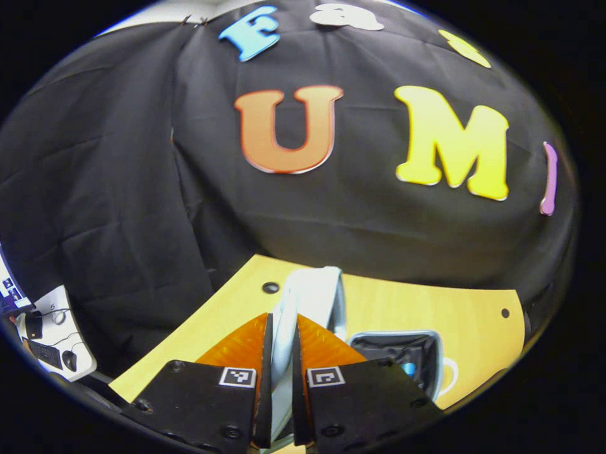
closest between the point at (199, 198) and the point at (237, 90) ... the point at (237, 90)
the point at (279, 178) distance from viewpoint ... 541 mm
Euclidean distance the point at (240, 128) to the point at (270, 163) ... 159 mm
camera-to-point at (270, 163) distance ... 528 mm
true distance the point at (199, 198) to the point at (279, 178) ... 312 mm
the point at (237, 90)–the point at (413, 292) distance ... 868 mm
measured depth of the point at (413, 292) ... 506 mm
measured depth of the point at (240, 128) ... 503 mm
